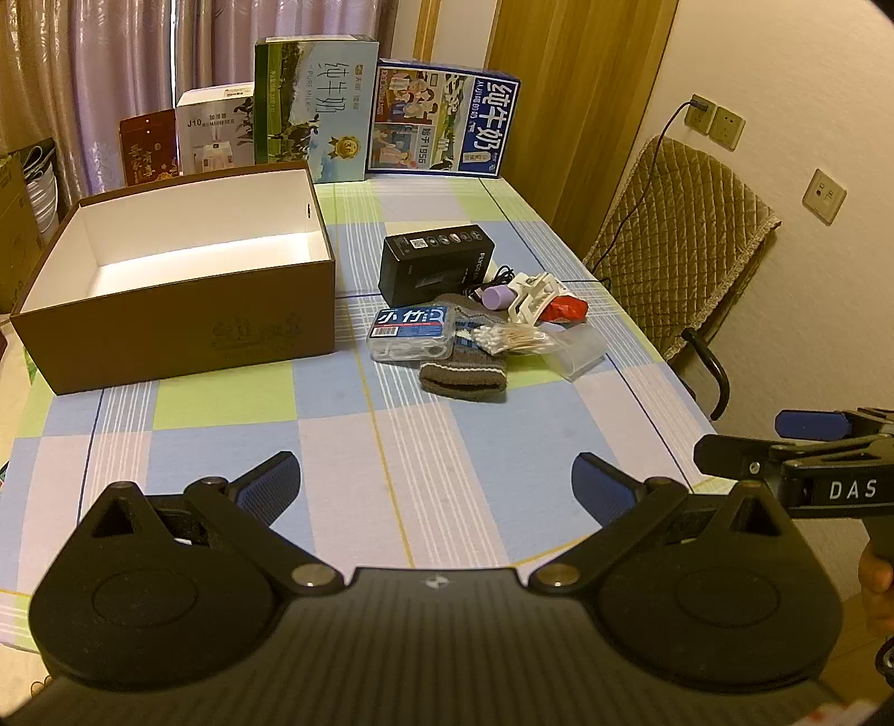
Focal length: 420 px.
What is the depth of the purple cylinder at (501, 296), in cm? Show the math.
Real size ≈ 4.3 cm
Opposite edges: (481, 299), (516, 295)
Apparent size = √((516 − 481)² + (299 − 295)²) = 35 px
Depth = focal length × real size ÷ apparent size = 420 × 4.3 ÷ 35 = 51.6 cm
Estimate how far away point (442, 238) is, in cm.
47.5
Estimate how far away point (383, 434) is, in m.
0.373
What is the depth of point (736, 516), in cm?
6.7
